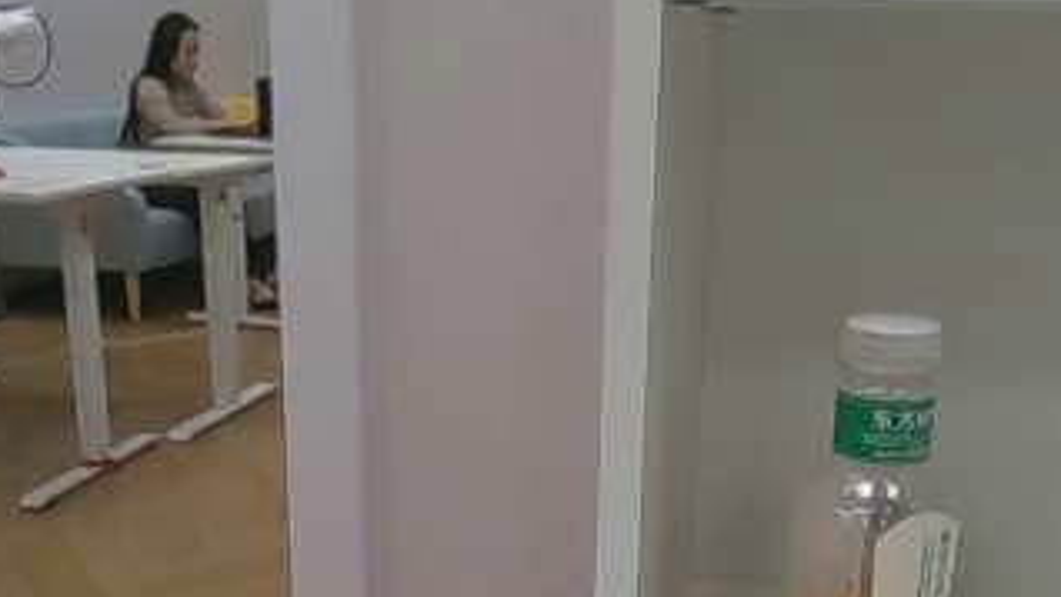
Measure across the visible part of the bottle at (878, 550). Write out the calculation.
Actual span ≈ 6.4 cm
Edge pixels: (795, 540), (951, 560)
Span in pixels = √((951 − 795)² + (560 − 540)²) = 157 px
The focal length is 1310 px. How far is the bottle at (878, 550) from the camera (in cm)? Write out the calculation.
Distance = focal length × actual span ÷ span in pixels = 1310 × 6.4 ÷ 157 = 53.4 cm
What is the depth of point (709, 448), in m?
0.78
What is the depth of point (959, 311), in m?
0.72
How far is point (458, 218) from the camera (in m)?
0.78
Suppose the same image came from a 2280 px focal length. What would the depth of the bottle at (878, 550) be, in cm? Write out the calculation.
Distance = focal length × actual span ÷ span in pixels = 2280 × 6.4 ÷ 157 = 92.9 cm
